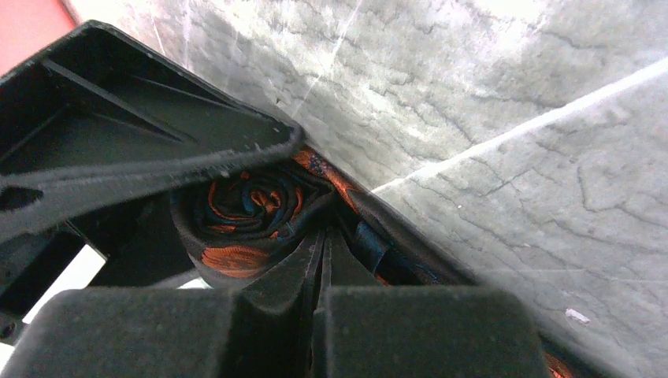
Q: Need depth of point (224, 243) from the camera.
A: Maybe 12.1 centimeters.
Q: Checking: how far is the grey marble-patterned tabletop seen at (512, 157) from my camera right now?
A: Approximately 7.1 centimeters.
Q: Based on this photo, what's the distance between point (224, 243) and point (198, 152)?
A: About 3.4 centimeters, straight-line.
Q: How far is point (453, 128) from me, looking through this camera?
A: About 7.7 centimeters.
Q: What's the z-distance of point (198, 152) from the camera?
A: Close to 11.0 centimeters.
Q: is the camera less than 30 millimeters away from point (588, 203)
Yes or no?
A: no
